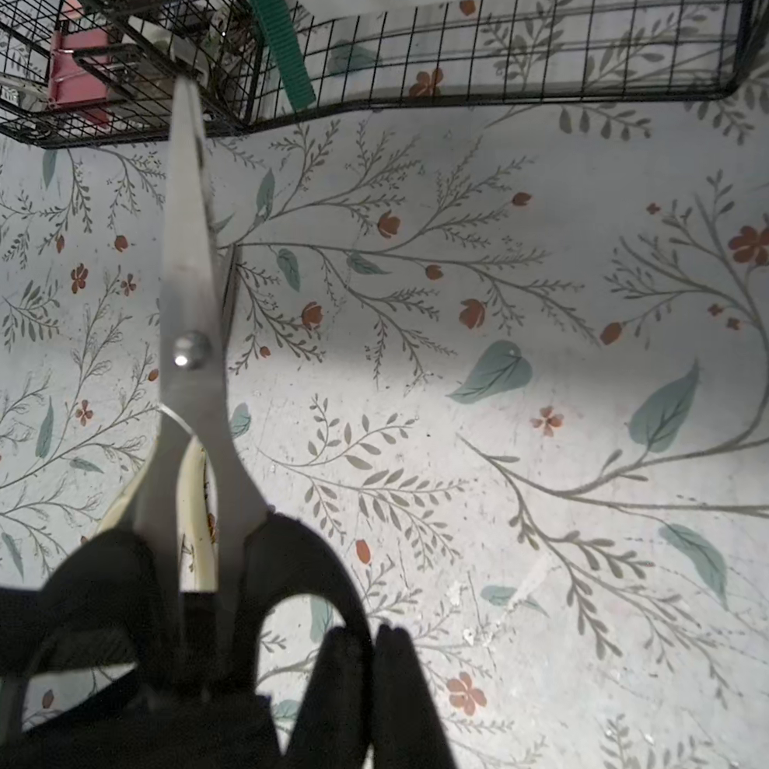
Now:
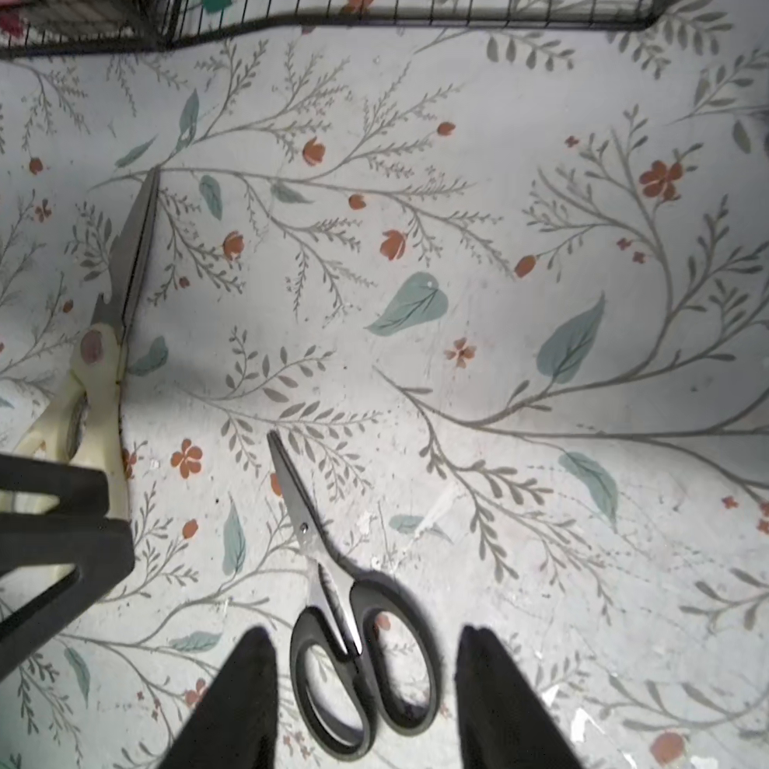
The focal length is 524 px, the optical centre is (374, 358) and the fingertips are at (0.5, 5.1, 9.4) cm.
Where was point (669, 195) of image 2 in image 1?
[761, 260]
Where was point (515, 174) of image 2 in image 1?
[595, 242]
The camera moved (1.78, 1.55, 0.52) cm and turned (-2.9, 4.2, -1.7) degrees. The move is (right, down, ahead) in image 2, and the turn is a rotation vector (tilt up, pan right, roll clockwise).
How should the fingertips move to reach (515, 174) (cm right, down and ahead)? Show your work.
Match in image 1: (595, 242)
Lens distortion: small, but non-square pixels can throw off triangulation
Depth by eye ≈ 19.6 cm
Right of the camera ≈ 5.3 cm
Down from the camera ≈ -6.4 cm
Offset = (right, down, depth) − fingertips = (5.3, -6.4, 19.6) − (0.5, 5.1, 9.4) = (4.8, -11.5, 10.2) cm
Between the fingers? no
